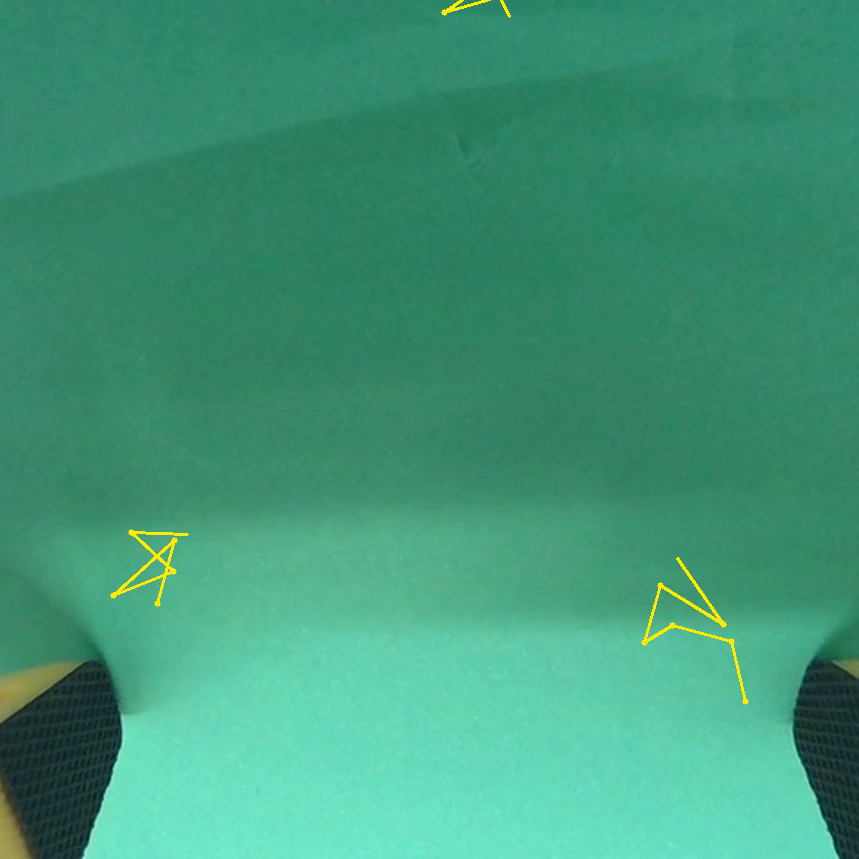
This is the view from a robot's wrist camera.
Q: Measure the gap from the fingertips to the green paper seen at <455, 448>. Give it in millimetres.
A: about 37 millimetres
